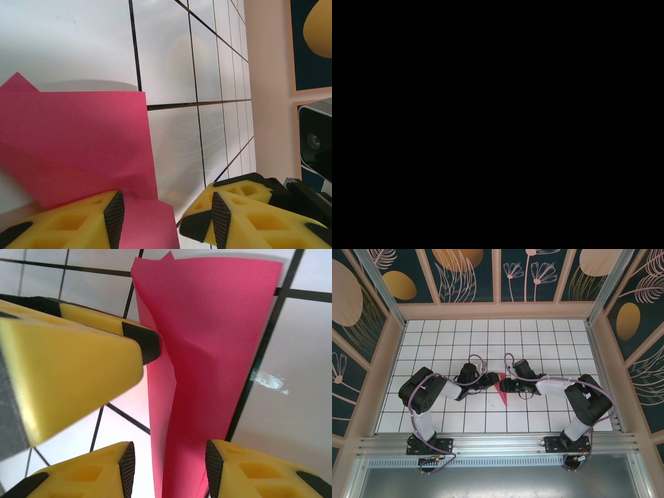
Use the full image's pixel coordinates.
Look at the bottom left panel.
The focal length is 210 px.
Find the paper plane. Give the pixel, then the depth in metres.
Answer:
(207,353), 0.113 metres

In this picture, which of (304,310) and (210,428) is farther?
(210,428)

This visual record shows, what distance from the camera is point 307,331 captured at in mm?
90

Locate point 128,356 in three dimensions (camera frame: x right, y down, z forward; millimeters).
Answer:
(-13, -6, 69)

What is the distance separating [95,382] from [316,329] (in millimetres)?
94

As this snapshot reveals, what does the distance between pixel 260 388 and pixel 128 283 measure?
11.8 cm

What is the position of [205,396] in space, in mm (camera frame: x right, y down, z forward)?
(22, 11, 114)

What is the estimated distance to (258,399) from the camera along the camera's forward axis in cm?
10.1

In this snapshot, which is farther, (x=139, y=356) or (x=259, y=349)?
(x=259, y=349)

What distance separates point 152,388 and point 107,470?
74 millimetres

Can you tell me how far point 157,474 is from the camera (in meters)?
0.133

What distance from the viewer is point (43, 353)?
53 millimetres

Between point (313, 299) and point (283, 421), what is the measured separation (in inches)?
2.20

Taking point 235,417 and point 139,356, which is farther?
point 235,417

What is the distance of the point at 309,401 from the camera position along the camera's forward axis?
0.090m

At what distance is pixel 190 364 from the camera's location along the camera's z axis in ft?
0.387

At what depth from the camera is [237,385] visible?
0.106 m

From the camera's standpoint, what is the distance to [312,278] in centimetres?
8.9
